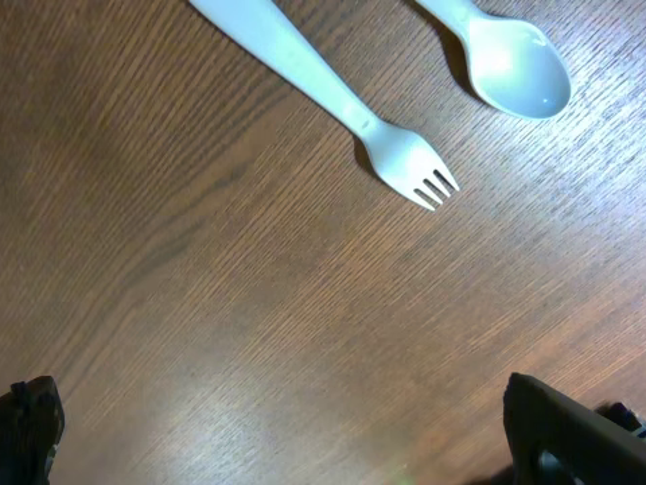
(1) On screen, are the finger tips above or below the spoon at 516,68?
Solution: below
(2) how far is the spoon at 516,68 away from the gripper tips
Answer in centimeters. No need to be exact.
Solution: 18 centimeters
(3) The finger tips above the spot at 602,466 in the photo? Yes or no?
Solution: yes
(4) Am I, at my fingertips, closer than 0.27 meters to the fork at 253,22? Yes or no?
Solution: yes
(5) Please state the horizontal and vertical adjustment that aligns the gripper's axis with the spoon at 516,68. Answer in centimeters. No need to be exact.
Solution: right 10 centimeters and up 6 centimeters
